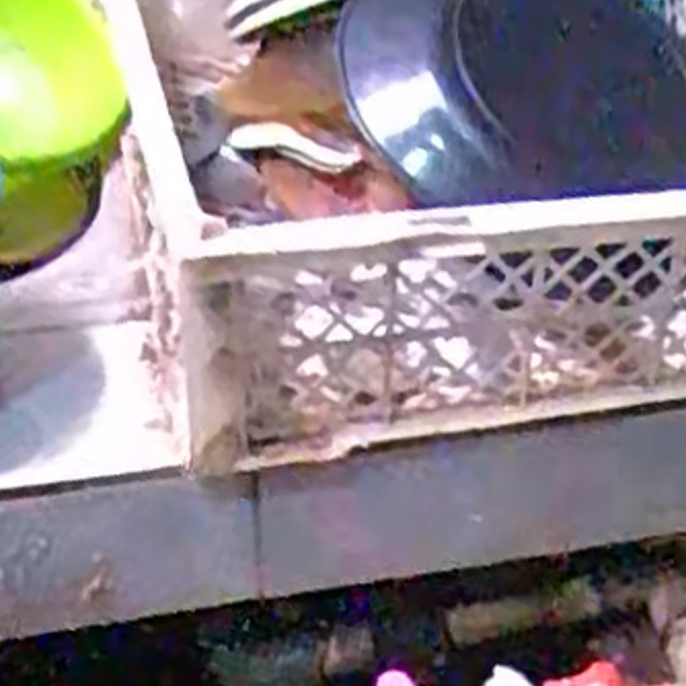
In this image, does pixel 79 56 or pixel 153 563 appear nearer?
pixel 153 563

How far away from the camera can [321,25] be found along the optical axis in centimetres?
78.6

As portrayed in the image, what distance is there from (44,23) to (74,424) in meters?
0.329

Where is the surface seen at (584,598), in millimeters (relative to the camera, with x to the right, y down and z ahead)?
(142, 151, 784)

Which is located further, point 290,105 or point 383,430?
point 290,105

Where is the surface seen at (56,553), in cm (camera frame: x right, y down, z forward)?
(-13.6, 10.1, 66.8)

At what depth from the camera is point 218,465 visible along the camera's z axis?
63.6 cm

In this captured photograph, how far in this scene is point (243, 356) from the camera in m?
0.592

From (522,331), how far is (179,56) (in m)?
0.377

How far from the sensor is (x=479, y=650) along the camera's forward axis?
0.795m

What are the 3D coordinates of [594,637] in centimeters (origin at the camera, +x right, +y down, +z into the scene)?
(14.5, 17.1, 77.0)

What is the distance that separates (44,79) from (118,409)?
301 mm

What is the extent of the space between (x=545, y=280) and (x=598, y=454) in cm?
12.0

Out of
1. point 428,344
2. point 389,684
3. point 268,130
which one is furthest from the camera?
point 268,130

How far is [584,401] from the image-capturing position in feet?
2.171

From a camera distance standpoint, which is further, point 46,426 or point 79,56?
point 79,56

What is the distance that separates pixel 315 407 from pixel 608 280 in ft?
0.493

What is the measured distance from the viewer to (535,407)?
654mm

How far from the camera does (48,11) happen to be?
877 mm

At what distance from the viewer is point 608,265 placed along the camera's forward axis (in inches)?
23.87

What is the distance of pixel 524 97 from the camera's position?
0.860 metres

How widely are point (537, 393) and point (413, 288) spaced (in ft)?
0.344

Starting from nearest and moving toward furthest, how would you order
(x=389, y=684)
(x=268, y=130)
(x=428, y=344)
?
(x=428, y=344), (x=389, y=684), (x=268, y=130)
